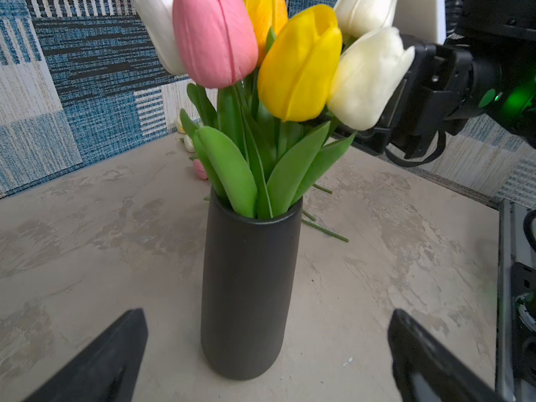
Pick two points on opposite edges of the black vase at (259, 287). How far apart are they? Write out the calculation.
True span ≈ 7.6 cm
Edge pixels: (203, 282), (291, 291)
Span in the image = sqrt((291 - 203)^2 + (291 - 282)^2) = 88 px
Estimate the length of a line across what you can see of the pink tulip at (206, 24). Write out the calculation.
True span ≈ 3.2 cm
Edge pixels: (174, 35), (246, 11)
Span in the image = sqrt((246 - 174)^2 + (35 - 11)^2) = 76 px
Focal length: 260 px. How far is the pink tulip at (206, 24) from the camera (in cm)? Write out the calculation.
Distance = focal length * true span / span in the image = 260 * 3.2 / 76 = 10.9 cm
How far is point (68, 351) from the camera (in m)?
0.288
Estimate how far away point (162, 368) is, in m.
0.284
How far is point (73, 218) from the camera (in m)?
0.432
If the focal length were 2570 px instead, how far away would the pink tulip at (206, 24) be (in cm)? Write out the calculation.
Distance = focal length * true span / span in the image = 2570 * 3.2 / 76 = 108.2 cm
